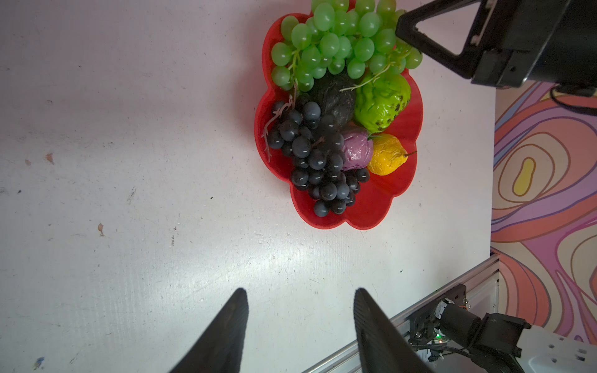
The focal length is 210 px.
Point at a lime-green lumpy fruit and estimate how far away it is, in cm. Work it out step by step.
Location: (384, 96)
Opposite edges: (366, 84), (397, 115)
Size in pixels = sqrt((397 - 366)^2 + (115 - 84)^2) = 44 px
Physical size: about 5.2 cm
Depth = focal length * physical size / size in pixels = 210 * 5.2 / 44 = 24.8 cm
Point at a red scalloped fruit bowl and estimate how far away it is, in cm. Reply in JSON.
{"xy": [382, 188], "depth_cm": 30.1}
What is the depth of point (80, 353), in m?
0.182
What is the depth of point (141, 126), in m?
0.192
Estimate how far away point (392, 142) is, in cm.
27.6
